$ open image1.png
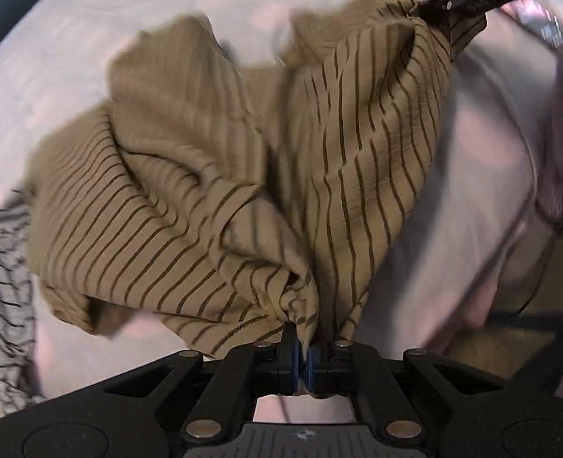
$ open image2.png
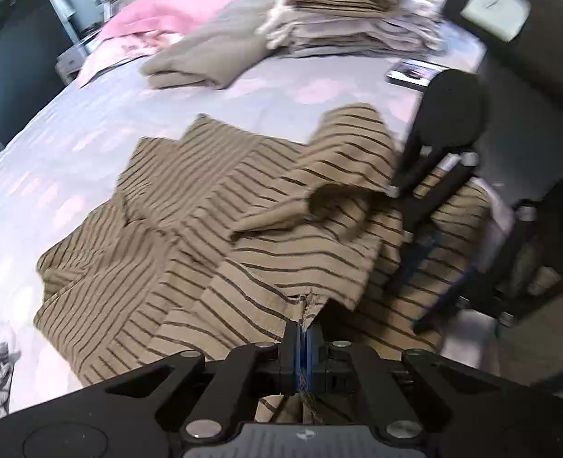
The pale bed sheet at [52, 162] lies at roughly 65 cm from the camera.
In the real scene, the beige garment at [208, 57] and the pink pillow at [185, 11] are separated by 41 cm, point to point.
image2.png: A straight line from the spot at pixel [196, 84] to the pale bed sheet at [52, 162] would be 39 cm long.
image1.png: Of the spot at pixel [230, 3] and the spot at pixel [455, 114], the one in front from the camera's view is the spot at pixel [455, 114].
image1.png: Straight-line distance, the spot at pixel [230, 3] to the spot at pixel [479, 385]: 50 cm.
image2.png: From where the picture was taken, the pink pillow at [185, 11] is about 79 cm away.
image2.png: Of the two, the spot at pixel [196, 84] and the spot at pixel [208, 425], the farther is the spot at pixel [196, 84].
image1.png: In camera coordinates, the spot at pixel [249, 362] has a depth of 9 cm.
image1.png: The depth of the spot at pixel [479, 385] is 7 cm.
